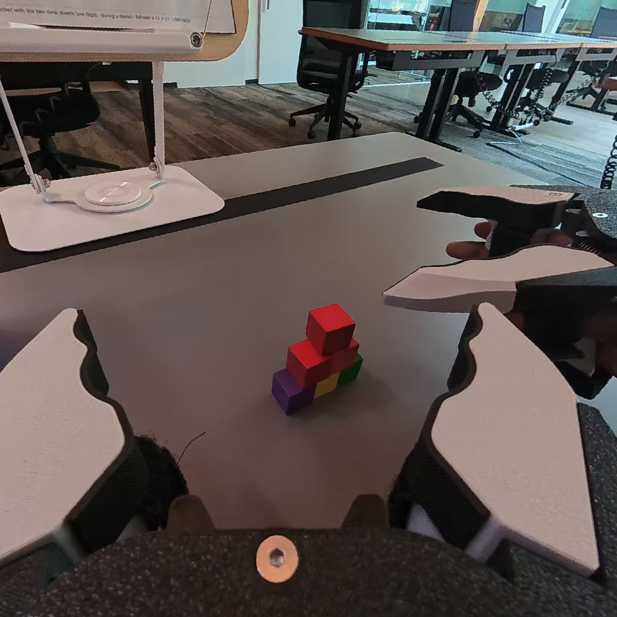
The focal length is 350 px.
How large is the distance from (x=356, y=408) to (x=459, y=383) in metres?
0.140

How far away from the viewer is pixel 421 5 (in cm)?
500.2

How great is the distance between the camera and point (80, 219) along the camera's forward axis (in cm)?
35.9

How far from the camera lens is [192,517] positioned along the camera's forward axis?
0.183ft

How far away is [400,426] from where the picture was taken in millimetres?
229

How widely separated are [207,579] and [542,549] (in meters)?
0.050

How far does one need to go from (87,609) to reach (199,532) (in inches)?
0.61

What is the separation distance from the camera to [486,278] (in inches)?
6.41

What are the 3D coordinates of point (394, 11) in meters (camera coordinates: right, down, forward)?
(1.104, -3.917, 4.869)

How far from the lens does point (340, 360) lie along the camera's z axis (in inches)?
8.64

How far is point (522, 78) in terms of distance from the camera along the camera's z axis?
348.0cm

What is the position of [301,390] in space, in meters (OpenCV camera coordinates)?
(-0.005, 0.050, 0.213)

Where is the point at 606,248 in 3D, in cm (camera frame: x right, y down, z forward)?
(13.7, -2.7, 17.9)

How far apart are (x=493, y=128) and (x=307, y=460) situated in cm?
442.3

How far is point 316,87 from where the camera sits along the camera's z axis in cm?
295.6

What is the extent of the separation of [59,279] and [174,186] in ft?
0.699

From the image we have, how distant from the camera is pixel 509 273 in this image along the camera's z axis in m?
0.164
